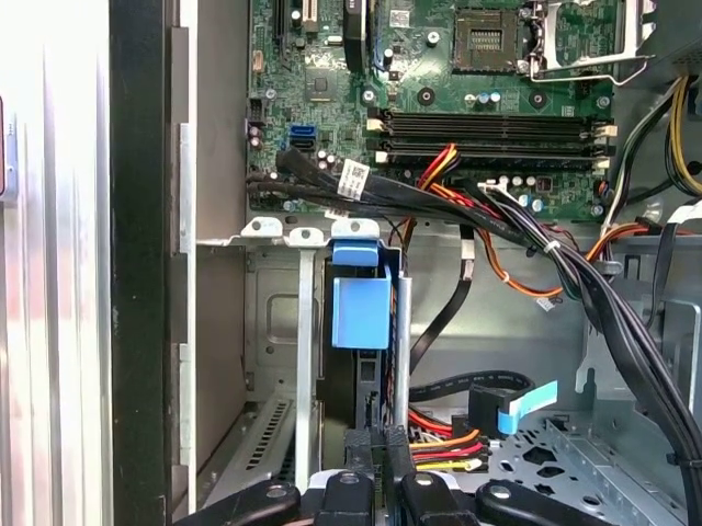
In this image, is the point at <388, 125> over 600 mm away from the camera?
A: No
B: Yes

A

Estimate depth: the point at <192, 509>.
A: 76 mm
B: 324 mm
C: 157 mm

C

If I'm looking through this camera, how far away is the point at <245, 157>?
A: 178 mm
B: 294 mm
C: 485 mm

B

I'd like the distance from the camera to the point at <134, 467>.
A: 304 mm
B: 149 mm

B

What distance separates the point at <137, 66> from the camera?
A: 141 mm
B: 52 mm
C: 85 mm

A

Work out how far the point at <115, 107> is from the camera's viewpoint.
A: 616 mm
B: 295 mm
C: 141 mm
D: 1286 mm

C

